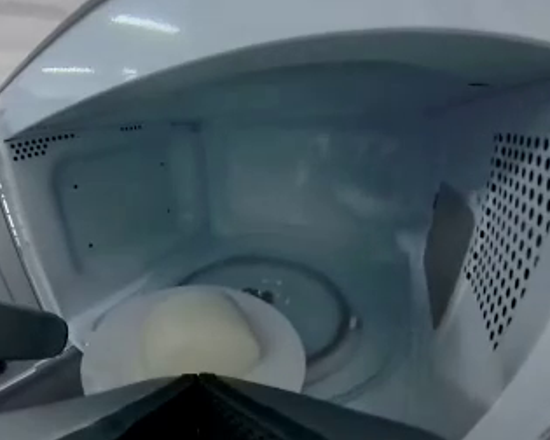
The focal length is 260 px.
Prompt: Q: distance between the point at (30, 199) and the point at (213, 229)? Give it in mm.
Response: 262 millimeters

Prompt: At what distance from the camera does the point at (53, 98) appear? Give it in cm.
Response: 8.8 centimeters

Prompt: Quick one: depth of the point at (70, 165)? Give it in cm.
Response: 18.5 centimeters

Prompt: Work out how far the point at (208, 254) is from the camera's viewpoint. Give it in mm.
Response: 333 millimeters

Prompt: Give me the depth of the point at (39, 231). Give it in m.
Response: 0.161 meters

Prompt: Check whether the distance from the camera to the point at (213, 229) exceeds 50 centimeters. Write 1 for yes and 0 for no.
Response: 0

